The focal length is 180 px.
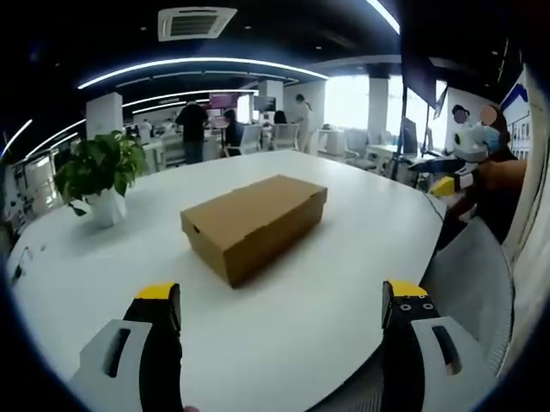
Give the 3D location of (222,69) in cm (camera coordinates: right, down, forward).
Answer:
(-172.1, -390.1, 398.0)

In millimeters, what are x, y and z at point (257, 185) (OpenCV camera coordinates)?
(-59, -46, 437)

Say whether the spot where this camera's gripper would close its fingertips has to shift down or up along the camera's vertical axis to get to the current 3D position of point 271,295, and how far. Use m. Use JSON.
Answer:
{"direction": "down", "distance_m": 0.096}

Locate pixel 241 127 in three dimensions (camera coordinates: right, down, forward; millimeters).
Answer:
(-666, -1297, 2805)

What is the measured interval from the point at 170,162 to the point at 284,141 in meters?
2.134

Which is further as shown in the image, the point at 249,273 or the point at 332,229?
the point at 332,229

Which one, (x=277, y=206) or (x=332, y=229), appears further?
(x=332, y=229)

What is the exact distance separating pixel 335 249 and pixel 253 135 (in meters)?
2.692

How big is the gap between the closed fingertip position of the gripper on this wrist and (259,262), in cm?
19.8

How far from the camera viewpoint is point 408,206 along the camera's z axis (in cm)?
55.1

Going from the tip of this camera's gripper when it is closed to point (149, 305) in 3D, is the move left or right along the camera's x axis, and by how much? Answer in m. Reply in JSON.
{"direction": "left", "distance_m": 0.066}

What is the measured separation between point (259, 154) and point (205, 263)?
3.313 ft

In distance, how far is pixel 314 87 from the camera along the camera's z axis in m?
5.132

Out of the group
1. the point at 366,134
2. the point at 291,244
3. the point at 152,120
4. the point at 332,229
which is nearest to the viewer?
the point at 291,244

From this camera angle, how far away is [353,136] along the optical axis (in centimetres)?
278.5

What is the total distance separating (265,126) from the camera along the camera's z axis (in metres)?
3.105

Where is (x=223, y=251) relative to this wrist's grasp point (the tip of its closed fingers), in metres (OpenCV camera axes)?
(-0.075, 0.012, 0.105)

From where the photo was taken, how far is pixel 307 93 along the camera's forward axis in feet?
17.733

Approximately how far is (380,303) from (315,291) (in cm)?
11.5

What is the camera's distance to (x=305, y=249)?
36.9 centimetres

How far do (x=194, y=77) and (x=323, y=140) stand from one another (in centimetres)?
435.1

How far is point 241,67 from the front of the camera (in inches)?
158.78

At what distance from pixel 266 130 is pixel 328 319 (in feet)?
10.467

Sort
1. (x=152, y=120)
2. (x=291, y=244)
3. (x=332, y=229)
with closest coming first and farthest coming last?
(x=291, y=244), (x=332, y=229), (x=152, y=120)

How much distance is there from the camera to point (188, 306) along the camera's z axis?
0.749 ft

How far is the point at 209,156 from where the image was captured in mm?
2900

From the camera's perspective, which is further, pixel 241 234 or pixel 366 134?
pixel 366 134
